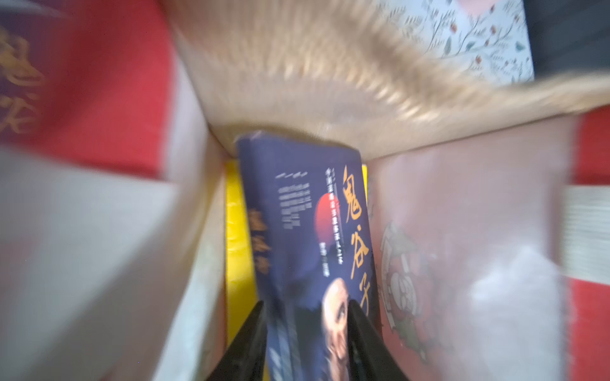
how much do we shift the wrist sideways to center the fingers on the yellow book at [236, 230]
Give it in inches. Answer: Left 2.1 in
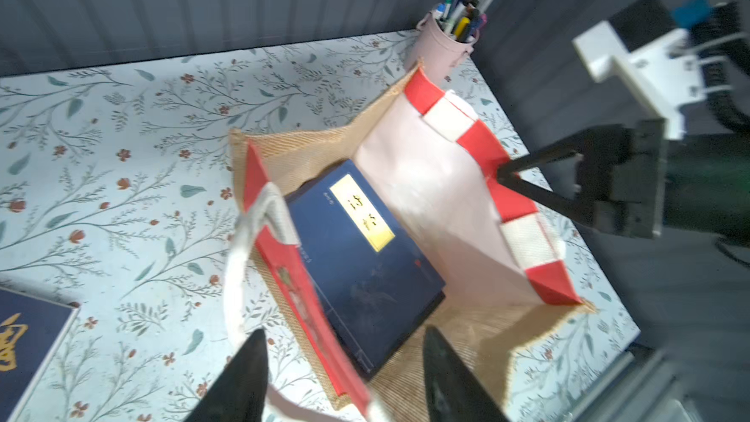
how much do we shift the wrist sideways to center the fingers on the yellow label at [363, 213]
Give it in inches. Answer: Right 1.0 in
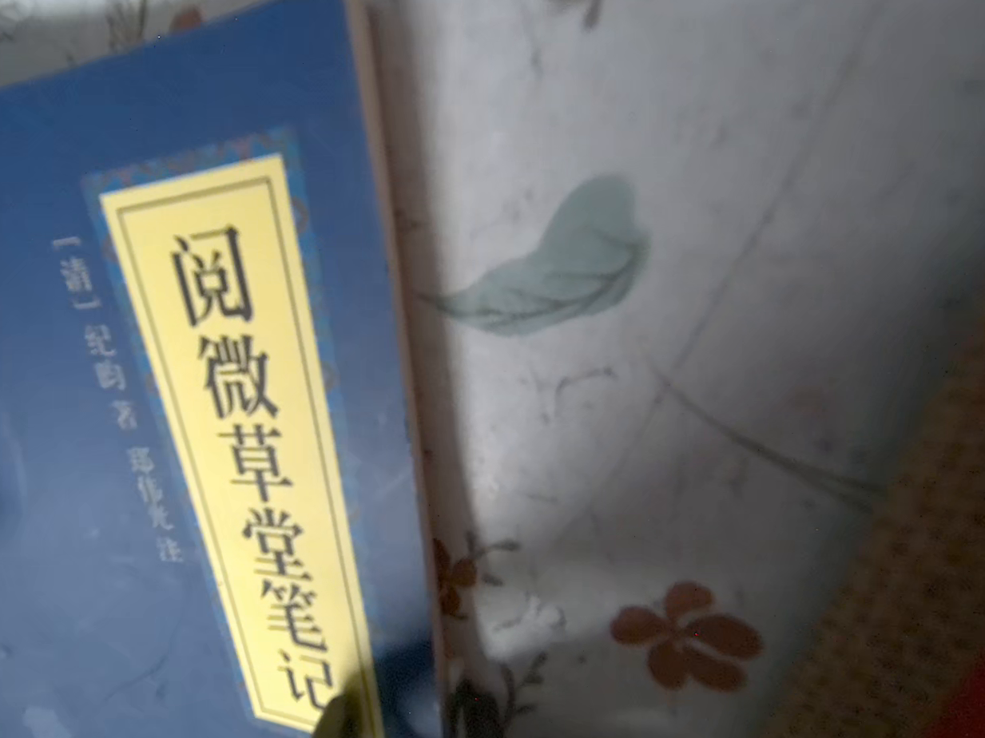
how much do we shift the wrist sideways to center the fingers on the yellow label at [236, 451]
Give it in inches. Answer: Left 1.1 in
